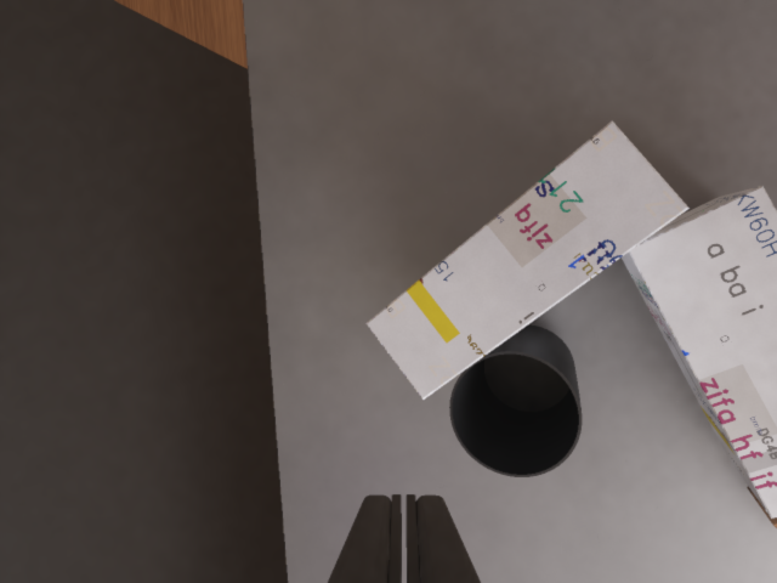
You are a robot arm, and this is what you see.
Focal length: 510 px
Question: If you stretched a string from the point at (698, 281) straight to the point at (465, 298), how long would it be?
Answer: Approx. 164 mm

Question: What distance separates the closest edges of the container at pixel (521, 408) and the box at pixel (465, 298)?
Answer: Approx. 7 mm

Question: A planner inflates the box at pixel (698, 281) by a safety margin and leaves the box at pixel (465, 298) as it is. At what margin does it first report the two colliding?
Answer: Approx. 8 mm

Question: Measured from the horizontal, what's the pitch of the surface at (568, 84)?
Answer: Approx. 0 degrees

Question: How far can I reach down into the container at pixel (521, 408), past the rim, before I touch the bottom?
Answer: Approx. 116 mm

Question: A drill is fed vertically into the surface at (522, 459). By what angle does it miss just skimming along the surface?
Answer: Approx. 1 degree

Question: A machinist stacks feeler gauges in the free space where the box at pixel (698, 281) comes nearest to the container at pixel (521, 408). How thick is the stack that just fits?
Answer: Approx. 65 mm

